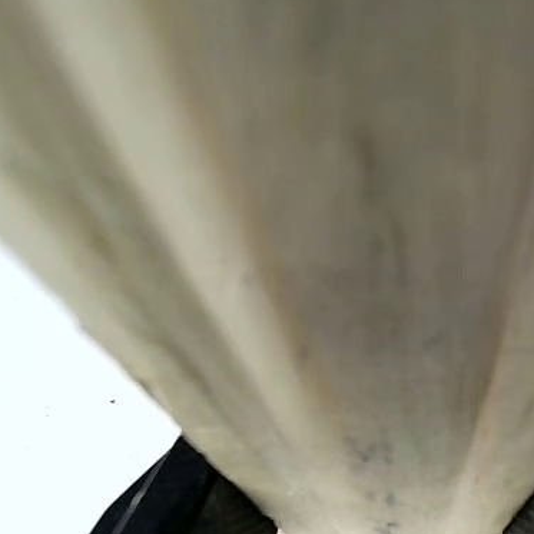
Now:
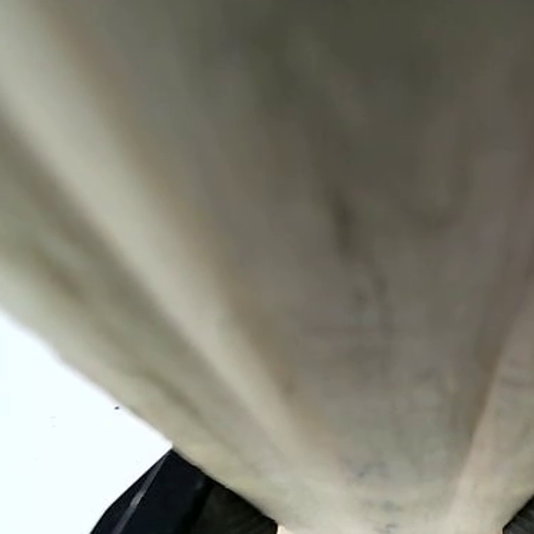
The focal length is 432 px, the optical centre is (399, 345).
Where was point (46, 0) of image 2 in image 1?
out of view
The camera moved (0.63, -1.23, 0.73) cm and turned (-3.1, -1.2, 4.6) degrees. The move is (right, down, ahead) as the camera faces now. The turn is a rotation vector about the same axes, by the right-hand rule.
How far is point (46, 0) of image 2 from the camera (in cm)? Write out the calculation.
Same point in image 1: out of view, so can't triangulate
Estimated depth ~ 2.8 cm
